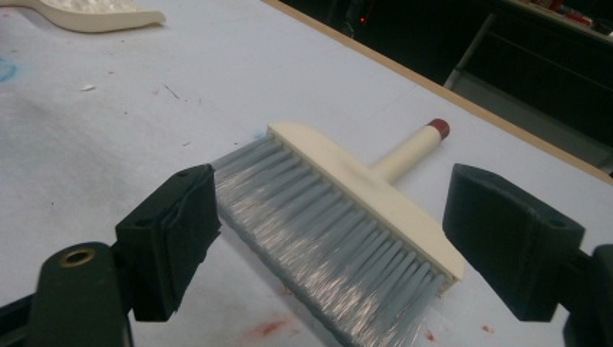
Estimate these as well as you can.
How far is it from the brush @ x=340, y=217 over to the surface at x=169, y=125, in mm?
145 millimetres
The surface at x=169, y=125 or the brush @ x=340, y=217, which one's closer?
The brush @ x=340, y=217
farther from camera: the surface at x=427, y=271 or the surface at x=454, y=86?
The surface at x=454, y=86
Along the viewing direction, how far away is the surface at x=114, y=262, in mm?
63 millimetres
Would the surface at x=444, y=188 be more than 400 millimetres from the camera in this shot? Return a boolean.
False
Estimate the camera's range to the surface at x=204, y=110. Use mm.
261 millimetres
